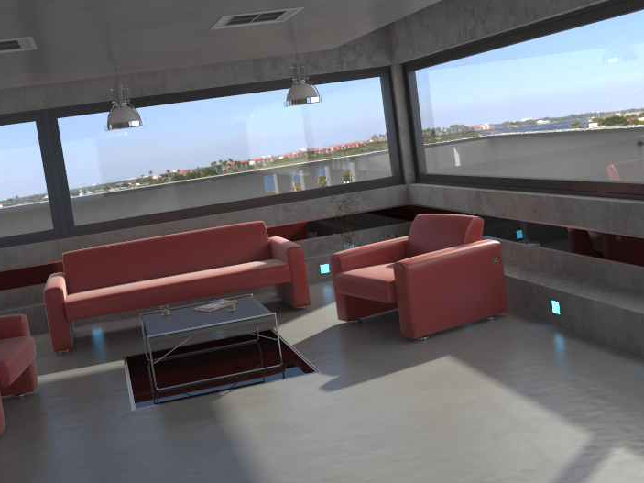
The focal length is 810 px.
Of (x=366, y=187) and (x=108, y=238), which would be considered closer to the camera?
(x=108, y=238)

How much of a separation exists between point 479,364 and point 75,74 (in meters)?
4.56

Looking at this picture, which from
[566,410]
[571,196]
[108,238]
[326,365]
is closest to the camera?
[566,410]

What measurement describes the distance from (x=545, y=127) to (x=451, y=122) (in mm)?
1917

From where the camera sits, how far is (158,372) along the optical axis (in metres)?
6.73

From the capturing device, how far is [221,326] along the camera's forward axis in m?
6.28

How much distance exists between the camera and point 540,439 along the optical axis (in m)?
4.52

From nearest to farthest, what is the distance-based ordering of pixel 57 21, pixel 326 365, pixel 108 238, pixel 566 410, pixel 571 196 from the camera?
pixel 57 21 < pixel 566 410 < pixel 326 365 < pixel 571 196 < pixel 108 238

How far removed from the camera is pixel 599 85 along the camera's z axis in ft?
21.6

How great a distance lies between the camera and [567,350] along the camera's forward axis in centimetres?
601

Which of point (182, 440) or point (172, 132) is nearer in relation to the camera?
point (182, 440)

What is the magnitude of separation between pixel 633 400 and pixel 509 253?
3.23 metres

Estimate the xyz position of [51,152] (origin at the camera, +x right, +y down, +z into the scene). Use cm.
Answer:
(-310, -102, 911)

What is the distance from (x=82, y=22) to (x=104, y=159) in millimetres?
4776

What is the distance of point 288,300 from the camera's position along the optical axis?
8.56m

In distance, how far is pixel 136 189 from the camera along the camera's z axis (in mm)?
9497

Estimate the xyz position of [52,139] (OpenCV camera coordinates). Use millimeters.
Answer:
(-3084, -1164, 9101)

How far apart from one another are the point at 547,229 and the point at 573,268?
46 centimetres

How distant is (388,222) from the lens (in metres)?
10.3

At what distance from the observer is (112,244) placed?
8646 mm

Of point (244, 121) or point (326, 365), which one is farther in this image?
point (244, 121)

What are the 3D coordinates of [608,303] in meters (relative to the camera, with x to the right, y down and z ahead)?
(2.05, 0.44, 5.98)

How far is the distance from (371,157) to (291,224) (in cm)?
135
